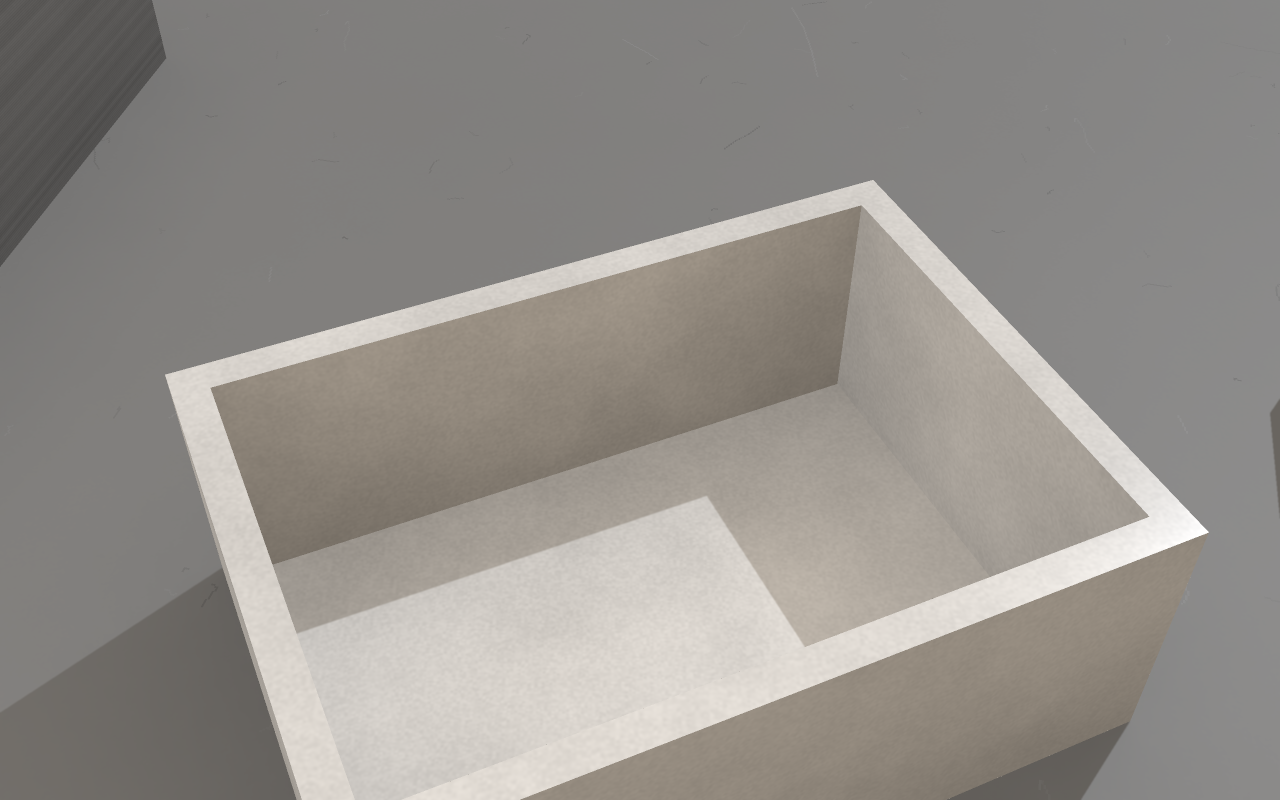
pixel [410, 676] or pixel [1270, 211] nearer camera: Pixel [410, 676].
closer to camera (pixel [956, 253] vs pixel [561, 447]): Pixel [561, 447].
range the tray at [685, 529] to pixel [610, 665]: 1.2 inches.
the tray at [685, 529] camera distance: 10.1 inches.
